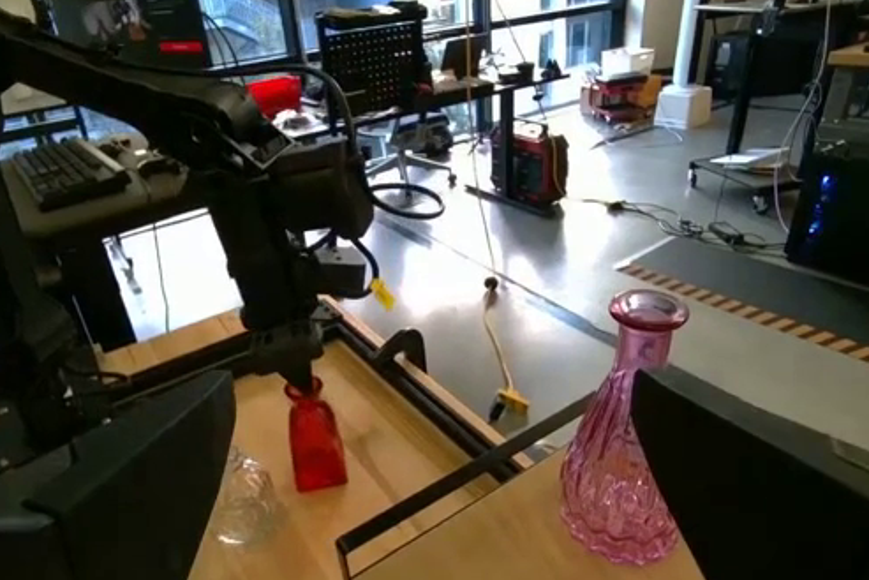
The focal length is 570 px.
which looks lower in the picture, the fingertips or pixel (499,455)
pixel (499,455)
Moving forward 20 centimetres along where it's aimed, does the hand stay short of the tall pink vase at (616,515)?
no
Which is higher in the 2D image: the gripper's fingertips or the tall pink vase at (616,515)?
the gripper's fingertips
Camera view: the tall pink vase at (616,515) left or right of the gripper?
right
